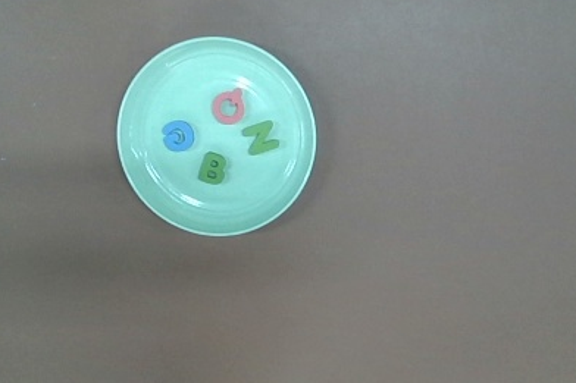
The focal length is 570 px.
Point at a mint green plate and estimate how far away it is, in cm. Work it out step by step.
Position in the image: (215, 131)
Endpoints: (216, 37), (216, 235)
Apparent size = 235 - 37 = 198 px
Real size: about 19.8 cm
Distance = focal length * real size / apparent size = 570 * 19.8 / 198 = 57.0 cm
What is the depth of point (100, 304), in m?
0.635
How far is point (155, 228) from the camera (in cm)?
61.4
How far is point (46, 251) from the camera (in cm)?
62.0
